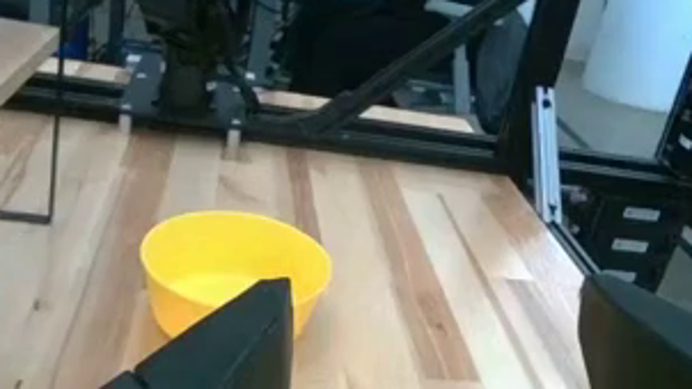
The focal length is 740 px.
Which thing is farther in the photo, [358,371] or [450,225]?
[450,225]

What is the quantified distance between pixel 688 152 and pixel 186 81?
0.590 metres

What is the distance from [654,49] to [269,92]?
10.472 feet

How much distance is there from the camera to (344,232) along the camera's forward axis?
2.091 feet

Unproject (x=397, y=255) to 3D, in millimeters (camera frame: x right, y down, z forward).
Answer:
(44, 50, 620)

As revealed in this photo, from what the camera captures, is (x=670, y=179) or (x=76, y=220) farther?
(x=670, y=179)

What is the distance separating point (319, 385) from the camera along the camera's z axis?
44.6 cm

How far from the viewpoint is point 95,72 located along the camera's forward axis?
34.06 inches

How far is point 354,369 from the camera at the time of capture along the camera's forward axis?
1.529 feet

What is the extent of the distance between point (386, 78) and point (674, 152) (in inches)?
15.11

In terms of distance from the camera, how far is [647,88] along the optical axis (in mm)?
3631

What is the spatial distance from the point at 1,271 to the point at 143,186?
6.69 inches

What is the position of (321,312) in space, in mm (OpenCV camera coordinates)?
(-16, 82, 519)

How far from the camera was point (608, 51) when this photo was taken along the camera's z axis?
3.729 meters

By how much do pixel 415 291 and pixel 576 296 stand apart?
0.470 ft

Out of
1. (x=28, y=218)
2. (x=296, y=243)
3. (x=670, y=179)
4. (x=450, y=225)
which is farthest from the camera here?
(x=670, y=179)

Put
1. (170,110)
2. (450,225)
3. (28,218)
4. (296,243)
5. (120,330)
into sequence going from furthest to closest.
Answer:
1. (170,110)
2. (450,225)
3. (28,218)
4. (296,243)
5. (120,330)

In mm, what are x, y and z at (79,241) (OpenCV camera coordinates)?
(-194, 34, 549)

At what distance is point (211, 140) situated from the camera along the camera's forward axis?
2.527ft

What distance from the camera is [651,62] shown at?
3.597m

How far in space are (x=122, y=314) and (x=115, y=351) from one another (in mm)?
38

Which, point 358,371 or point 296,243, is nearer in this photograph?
point 358,371

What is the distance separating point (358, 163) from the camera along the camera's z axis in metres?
0.790
